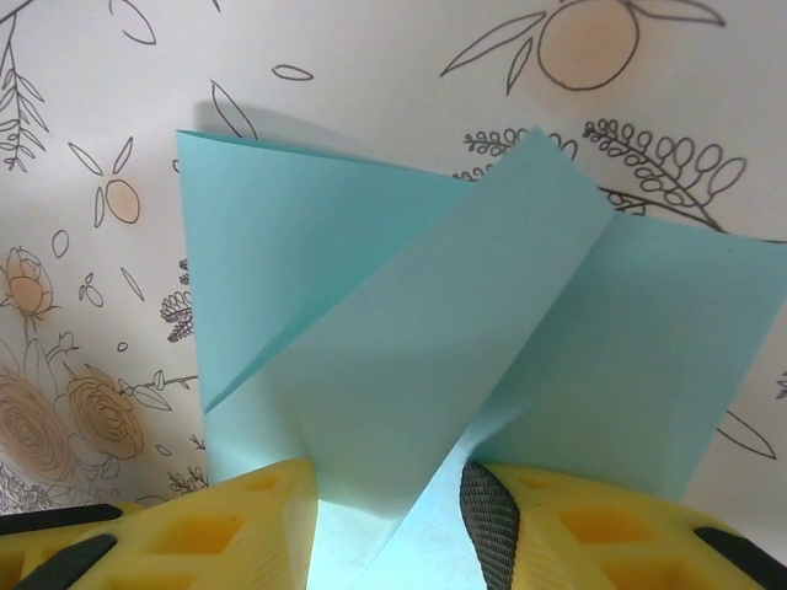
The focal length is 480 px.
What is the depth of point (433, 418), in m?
0.086
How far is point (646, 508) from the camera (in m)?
0.068
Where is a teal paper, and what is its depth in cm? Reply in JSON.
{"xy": [373, 295], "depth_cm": 8.2}
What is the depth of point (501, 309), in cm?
7.5
